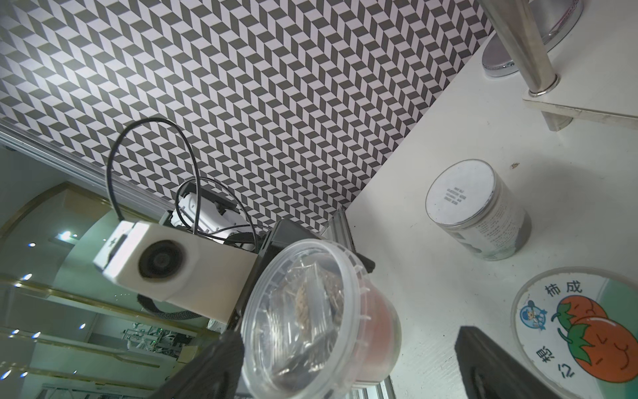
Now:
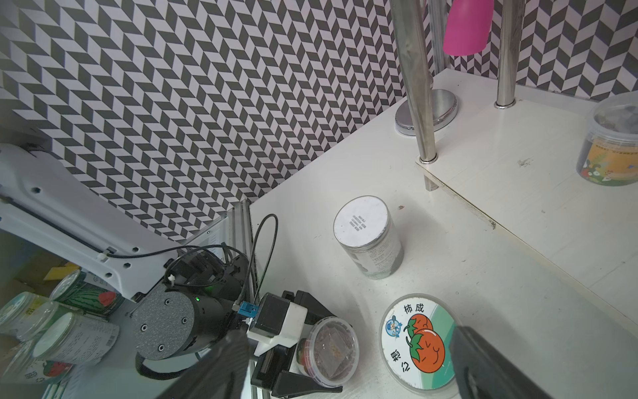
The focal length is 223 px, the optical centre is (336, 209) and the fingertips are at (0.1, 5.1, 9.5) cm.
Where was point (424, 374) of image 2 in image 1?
[604, 384]
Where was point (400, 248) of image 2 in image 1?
[524, 216]
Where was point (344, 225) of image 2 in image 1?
[438, 202]
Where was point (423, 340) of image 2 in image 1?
[591, 333]
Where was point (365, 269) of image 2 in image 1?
[478, 250]
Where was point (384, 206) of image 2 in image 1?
[486, 166]
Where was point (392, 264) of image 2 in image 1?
[516, 238]
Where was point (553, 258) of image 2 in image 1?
out of view
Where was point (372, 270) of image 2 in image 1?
[486, 249]
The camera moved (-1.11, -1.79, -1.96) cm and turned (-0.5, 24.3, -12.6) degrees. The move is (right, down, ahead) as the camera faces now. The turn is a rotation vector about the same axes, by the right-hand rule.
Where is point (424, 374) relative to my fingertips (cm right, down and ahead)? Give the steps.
Match in image 1: (604, 384)
Lens distortion: small, but non-square pixels can throw off triangulation
Depth ≈ 19.7 cm
Right of the camera ≈ 7.7 cm
Down from the camera ≈ 13.7 cm
From the fingertips = (right, down, depth) - fingertips = (7.7, 13.7, 19.7) - (0.1, 5.1, 9.5) = (7.6, 8.6, 10.2) cm
If I closed now, would that point be between the fingertips? no
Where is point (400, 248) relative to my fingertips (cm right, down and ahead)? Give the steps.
Match in image 1: (524, 216)
Lens distortion: small, but non-square pixels can throw off triangulation
Depth ≈ 34.4 cm
Right of the camera ≈ 9.9 cm
Down from the camera ≈ 5.7 cm
From the fingertips = (right, down, depth) - fingertips = (9.9, 5.7, 34.4) - (0.1, 5.1, 9.5) = (9.8, 0.6, 24.9) cm
If I closed now, would that point be between the fingertips? no
